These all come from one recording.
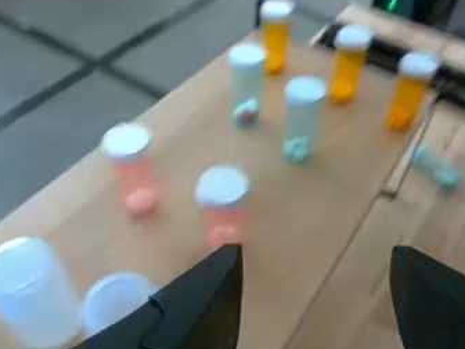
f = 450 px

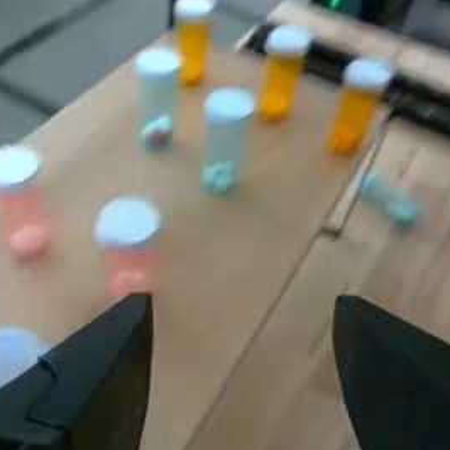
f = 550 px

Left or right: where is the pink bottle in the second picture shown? Left
